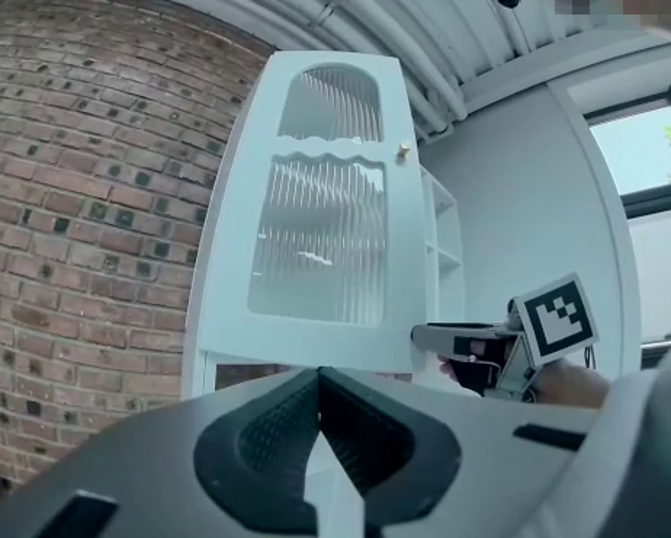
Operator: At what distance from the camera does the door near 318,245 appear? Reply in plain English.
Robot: The distance between the lens and the door near 318,245 is 297 mm.
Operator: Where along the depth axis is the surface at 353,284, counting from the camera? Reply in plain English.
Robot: The surface at 353,284 sits 288 mm from the camera.
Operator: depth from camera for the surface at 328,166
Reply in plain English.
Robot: The surface at 328,166 lies at roughly 326 mm from the camera.
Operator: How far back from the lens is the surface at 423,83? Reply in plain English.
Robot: From where the picture was taken, the surface at 423,83 is about 1162 mm away.
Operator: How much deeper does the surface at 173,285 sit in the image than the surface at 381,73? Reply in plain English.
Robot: Taking the surface at 381,73 as the reference, the surface at 173,285 is farther away by 131 mm.
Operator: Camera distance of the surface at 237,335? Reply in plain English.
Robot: The distance between the camera and the surface at 237,335 comes out to 278 mm.
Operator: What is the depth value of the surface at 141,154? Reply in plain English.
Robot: In camera coordinates, the surface at 141,154 has a depth of 417 mm.
